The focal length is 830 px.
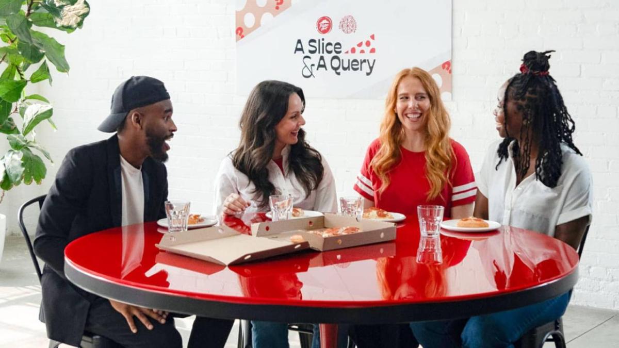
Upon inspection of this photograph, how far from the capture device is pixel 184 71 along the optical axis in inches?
225

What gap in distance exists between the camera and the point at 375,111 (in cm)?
503

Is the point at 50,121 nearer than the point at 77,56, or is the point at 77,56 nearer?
the point at 50,121

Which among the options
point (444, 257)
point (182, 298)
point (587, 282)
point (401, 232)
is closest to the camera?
point (182, 298)

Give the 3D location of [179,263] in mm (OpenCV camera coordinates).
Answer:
(-340, 234, 2188)

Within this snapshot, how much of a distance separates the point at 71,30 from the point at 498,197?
1.80 metres

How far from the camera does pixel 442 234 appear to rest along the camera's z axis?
8.66 feet

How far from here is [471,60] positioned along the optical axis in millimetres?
4699

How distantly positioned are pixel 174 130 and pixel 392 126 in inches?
38.1

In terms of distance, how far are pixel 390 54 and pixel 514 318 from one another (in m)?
2.75

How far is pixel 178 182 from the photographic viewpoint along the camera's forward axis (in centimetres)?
584

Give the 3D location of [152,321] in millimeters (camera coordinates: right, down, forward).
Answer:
(-469, 440, 2488)

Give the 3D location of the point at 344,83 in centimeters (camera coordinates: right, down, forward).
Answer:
(21, -56, 512)

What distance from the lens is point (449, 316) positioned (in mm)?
1824

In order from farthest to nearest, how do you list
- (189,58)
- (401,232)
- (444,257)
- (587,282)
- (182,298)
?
(189,58) > (587,282) > (401,232) > (444,257) > (182,298)

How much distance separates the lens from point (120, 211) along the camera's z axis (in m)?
2.82

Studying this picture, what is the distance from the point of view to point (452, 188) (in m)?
3.39

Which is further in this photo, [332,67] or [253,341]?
[332,67]

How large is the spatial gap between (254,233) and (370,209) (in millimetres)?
641

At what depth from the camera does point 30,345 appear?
152 inches

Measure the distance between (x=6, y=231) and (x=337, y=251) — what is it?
15.5ft

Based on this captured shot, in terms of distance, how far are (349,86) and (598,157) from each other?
60.0 inches
